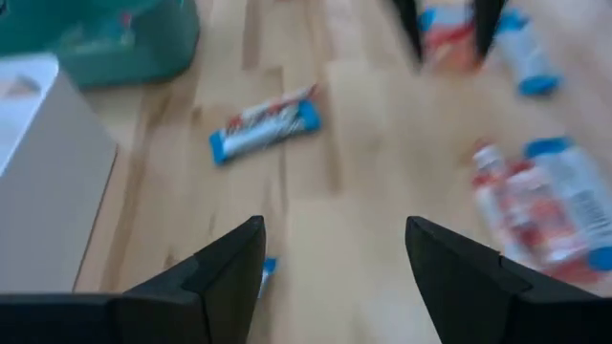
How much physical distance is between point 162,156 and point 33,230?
10.5cm

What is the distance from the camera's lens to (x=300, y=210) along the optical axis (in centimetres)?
22.9

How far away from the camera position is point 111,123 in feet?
0.974

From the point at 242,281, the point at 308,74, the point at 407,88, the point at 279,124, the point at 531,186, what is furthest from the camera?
the point at 308,74

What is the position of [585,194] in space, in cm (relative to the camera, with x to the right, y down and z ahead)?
(18.6, 1.3, 20.5)

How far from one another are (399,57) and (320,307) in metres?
0.245

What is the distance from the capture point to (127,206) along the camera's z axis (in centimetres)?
24.4

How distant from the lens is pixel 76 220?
220mm

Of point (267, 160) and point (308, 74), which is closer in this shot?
point (267, 160)

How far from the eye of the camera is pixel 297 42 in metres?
0.337

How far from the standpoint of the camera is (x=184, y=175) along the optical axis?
0.256m

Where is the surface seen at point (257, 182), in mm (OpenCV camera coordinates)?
(-40, 6, 246)

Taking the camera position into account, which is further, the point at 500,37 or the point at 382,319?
the point at 500,37

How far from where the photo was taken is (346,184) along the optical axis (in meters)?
0.236

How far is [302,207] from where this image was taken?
23.0 centimetres

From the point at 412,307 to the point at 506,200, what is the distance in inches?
3.82

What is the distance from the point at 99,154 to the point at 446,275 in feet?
0.891
